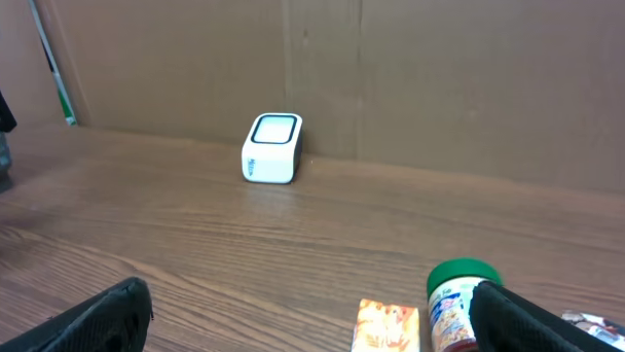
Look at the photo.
[INFO] camera proximity pixel (587, 29) vs pixel (242, 20): Pixel (587, 29).
[INFO] farther one between pixel (329, 118) and pixel (510, 234): Pixel (329, 118).
[INFO] depth to pixel (186, 148): 0.731 m.
[INFO] pixel (179, 130) depth from viewpoint: 0.803 m.
[INFO] dist pixel (587, 29) to pixel (592, 197): 0.245 m.
[INFO] pixel (592, 197) camera depth: 0.505 m.
[INFO] direct distance pixel (510, 234)–pixel (329, 118): 0.360 m.
